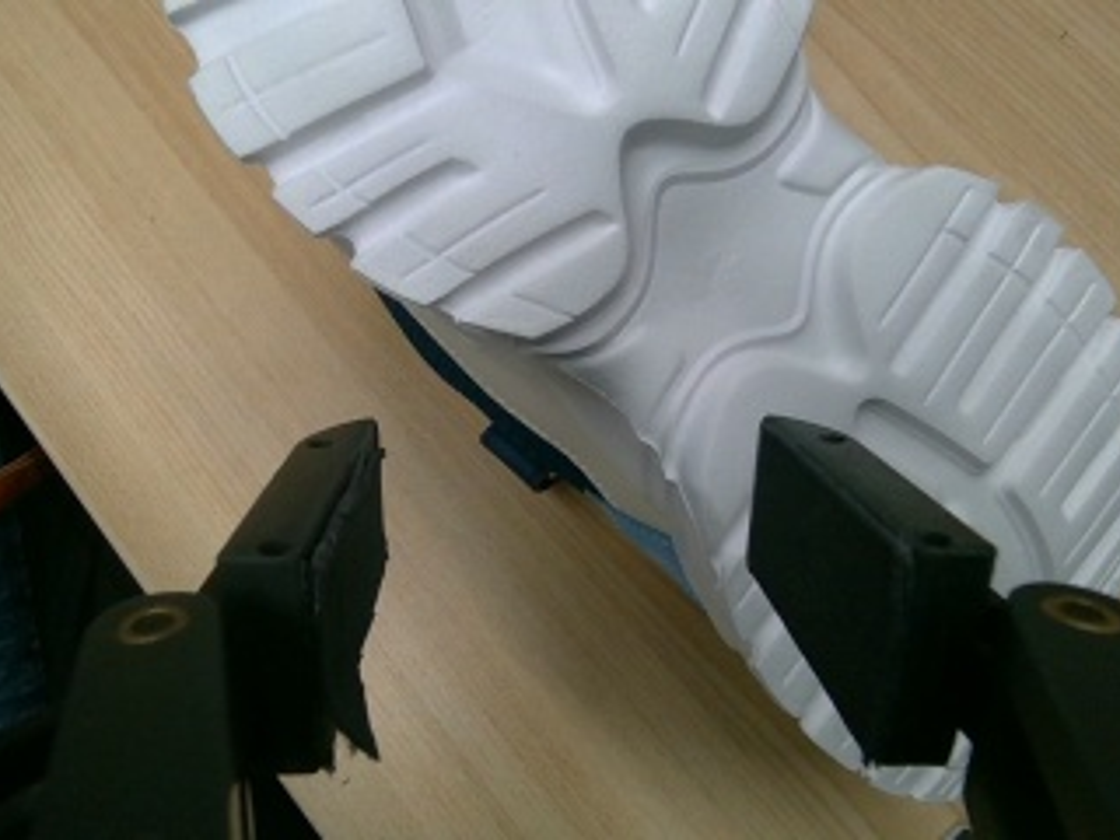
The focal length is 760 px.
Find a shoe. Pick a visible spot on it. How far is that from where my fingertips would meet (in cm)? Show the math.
Where the fingertips would meet: at (566, 463), depth: about 11.2 cm
Shoe: at (582, 169), depth: about 11.0 cm
Forward = object depth - fingertip depth = 11.0 - 11.2 = -0.2 cm
Right of the fingertips: about 0.2 cm
Down from the fingertips: about -4.2 cm
Straight-line distance = sqrt(forward^2 + right^2 + down^2) = sqrt((-0.2)^2 + 0.2^2 + (-4.2)^2) = 4.2 cm
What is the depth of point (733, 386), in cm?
12.3
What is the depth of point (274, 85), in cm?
10.0
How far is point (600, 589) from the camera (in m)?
0.200
